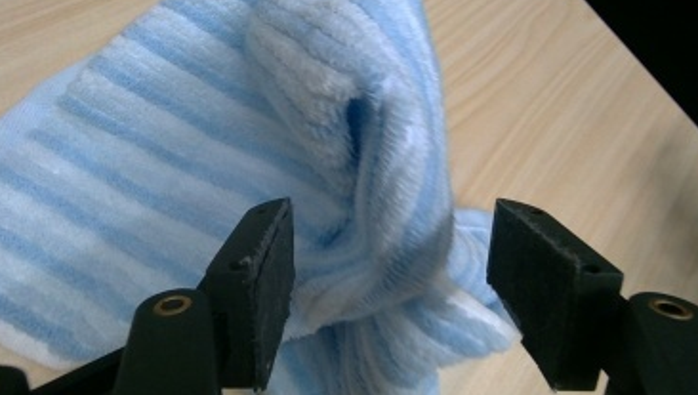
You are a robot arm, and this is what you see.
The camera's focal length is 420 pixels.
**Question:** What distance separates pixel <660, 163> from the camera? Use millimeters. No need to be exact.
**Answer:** About 300 millimeters

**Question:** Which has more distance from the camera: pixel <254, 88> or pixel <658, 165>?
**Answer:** Pixel <658, 165>

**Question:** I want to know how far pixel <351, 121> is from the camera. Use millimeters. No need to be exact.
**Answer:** About 129 millimeters

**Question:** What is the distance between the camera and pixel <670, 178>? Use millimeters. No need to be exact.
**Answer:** About 298 millimeters

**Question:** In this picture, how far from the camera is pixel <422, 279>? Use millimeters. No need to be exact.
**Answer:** About 96 millimeters

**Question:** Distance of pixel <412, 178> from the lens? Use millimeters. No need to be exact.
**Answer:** About 96 millimeters

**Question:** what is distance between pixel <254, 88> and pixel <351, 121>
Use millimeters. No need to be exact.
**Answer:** About 90 millimeters

